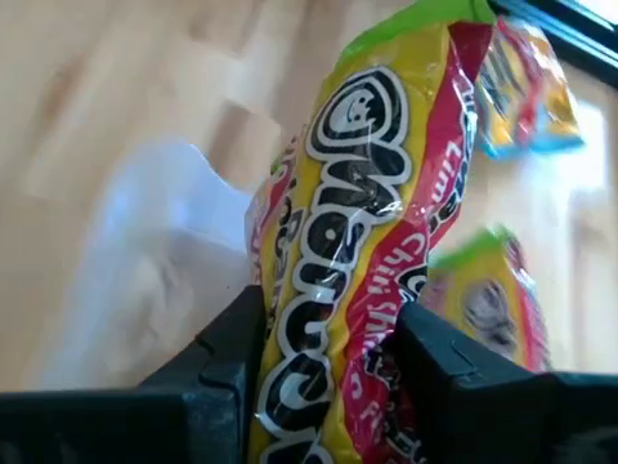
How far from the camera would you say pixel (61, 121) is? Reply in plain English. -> The z-distance from the camera to pixel (61, 121) is 24.3cm.
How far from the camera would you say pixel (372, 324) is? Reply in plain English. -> The z-distance from the camera to pixel (372, 324) is 8.0cm.
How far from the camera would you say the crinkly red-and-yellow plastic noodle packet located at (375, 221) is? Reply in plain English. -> The z-distance from the camera to the crinkly red-and-yellow plastic noodle packet located at (375, 221) is 8.1cm.
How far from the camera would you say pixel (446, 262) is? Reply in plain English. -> The z-distance from the camera to pixel (446, 262) is 20.6cm.
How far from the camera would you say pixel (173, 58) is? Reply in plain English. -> The z-distance from the camera to pixel (173, 58) is 28.7cm.
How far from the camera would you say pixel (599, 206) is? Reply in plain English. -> The z-distance from the camera to pixel (599, 206) is 39.9cm.
